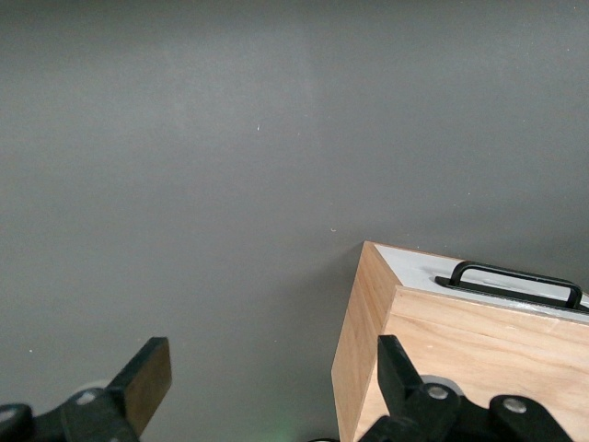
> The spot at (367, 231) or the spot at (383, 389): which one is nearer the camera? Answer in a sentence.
Between the spot at (367, 231) and the spot at (383, 389), the one more in the foreground is the spot at (383, 389).
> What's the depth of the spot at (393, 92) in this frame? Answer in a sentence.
The estimated depth of the spot at (393, 92) from the camera is 21.6 in.
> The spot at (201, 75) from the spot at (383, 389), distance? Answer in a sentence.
The Euclidean distance from the spot at (201, 75) to the spot at (383, 389) measures 21.0 in.
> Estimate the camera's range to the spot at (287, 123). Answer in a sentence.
Relative to the camera, the spot at (287, 123) sits at a depth of 22.1 in.
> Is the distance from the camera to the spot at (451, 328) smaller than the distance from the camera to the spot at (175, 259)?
Yes
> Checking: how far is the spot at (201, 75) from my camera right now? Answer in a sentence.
From the lens, the spot at (201, 75) is about 21.5 in away.
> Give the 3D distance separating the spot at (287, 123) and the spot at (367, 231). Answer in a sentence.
A string stretched from the spot at (287, 123) to the spot at (367, 231) would measure 8.6 in.
